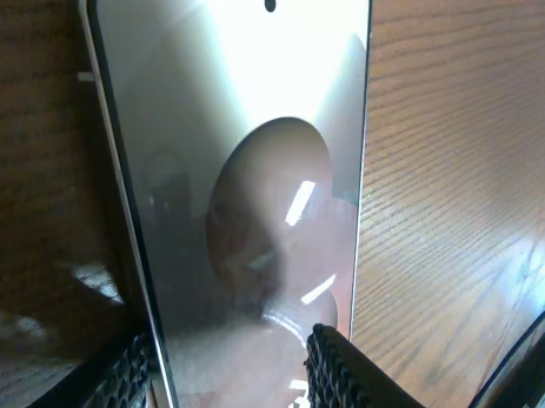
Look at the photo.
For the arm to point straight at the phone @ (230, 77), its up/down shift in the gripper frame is 6cm up.
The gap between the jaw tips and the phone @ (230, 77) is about 6cm.
